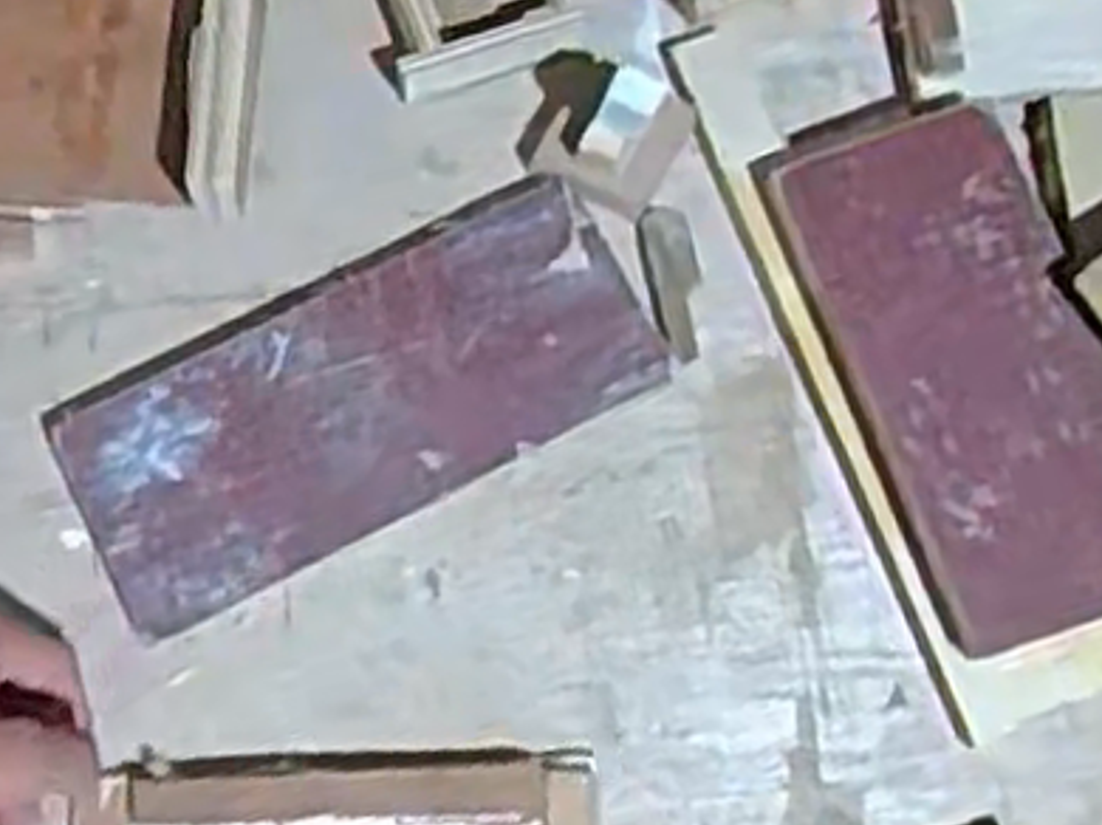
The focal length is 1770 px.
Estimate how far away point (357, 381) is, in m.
0.66
